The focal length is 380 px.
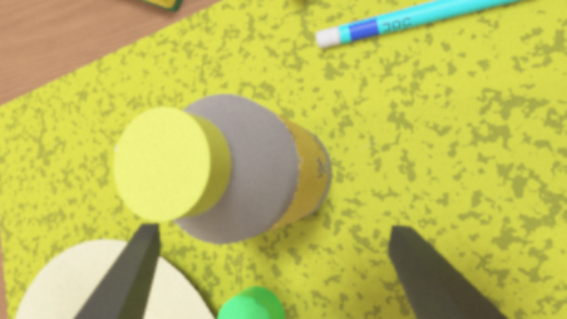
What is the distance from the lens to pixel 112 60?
0.24 metres

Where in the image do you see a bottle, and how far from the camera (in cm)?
(220, 169), 9.9 cm

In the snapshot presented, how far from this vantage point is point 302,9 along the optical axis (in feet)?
0.68

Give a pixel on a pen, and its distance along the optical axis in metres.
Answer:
(447, 8), 0.179 metres

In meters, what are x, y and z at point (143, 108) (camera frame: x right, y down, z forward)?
(-0.092, -0.033, 0.235)

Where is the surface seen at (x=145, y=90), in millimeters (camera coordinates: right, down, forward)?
(-91, -45, 235)

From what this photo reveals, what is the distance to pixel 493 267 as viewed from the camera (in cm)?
17.8

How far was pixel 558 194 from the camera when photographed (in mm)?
172

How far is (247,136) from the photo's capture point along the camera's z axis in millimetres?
114

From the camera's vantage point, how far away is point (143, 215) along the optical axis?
0.10 meters

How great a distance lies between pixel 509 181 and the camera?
17.7cm

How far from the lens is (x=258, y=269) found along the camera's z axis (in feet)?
0.68
